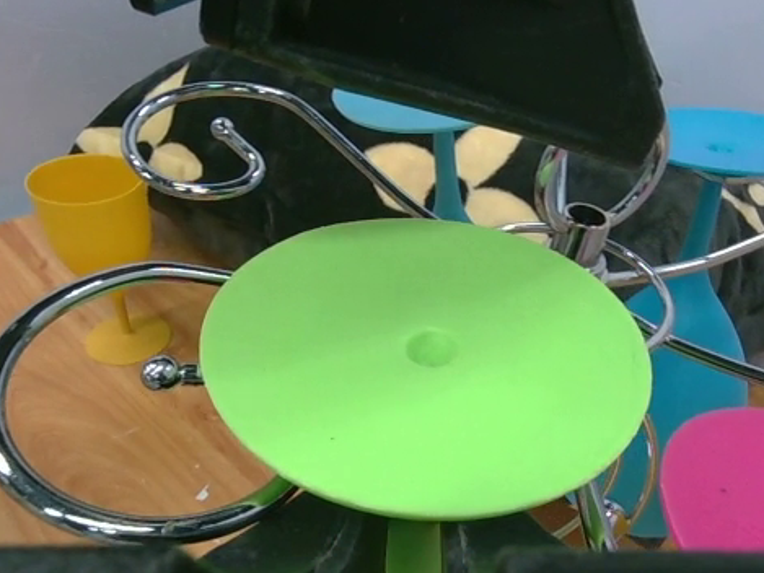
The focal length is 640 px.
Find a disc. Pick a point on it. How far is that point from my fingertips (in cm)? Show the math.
Where the fingertips would meet: at (415, 440), depth ≈ 14.9 cm
Disc: at (442, 370), depth ≈ 10.3 cm
Forward = object depth − fingertip depth = 10.3 − 14.9 = -4.6 cm
Right of the fingertips ≈ 0.6 cm
Down from the fingertips ≈ -1.7 cm
Distance = √(forward² + right² + down²) = √((-4.6)² + 0.6² + (-1.7)²) = 4.9 cm
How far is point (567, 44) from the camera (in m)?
0.113
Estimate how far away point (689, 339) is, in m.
0.246
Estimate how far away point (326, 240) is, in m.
0.125
